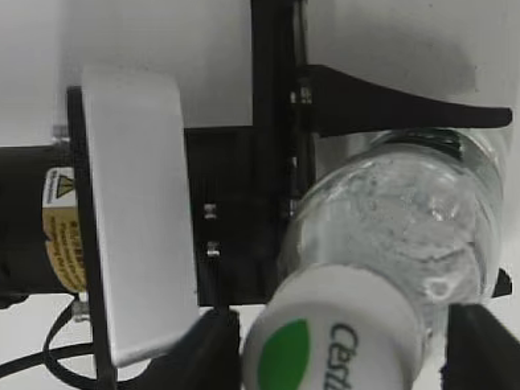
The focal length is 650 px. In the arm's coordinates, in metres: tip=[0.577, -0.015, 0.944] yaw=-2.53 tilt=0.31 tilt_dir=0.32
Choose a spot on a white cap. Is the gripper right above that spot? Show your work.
White cap: at (331, 360)
Where the gripper would land: (345, 353)
Gap right in the image ≈ 0.001 m
Gap up in the image ≈ 0.007 m
Image right, in the arm's axes = (cos(yaw), sin(yaw)) = (cos(-2.53), sin(-2.53)) = (-0.819, -0.574)
Image up, in the arm's axes = (-sin(yaw), cos(yaw)) = (0.574, -0.819)
Move = gap right × image right + gap up × image up = 0.001 × (-0.819, -0.574) + 0.007 × (0.574, -0.819) = (0.003, -0.006) m
New position = tip + move = (0.577, -0.015) + (0.003, -0.006) = (0.580, -0.021) m
Distance to move = √(0.003² + (-0.006)²) = 0.007 m
Lined up (within 0.02 m)? 0.007 < 0.02, so yes
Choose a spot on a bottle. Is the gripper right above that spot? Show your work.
Bottle: at (393, 241)
Where the gripper would land: (345, 353)
Gap right in the image ≈ 0.002 m
Gap up in the image ≈ 0.010 m
Image right, in the arm's axes = (cos(yaw), sin(yaw)) = (cos(-2.53), sin(-2.53)) = (-0.819, -0.574)
Image up, in the arm's axes = (-sin(yaw), cos(yaw)) = (0.574, -0.819)
Move = gap right × image right + gap up × image up = 0.002 × (-0.819, -0.574) + 0.010 × (0.574, -0.819) = (0.004, -0.009) m
New position = tip + move = (0.577, -0.015) + (0.004, -0.009) = (0.581, -0.024) m
Distance to move = √(0.004² + (-0.009)²) = 0.010 m
Lined up (within 0.02 m)? 0.010 < 0.02, so yes
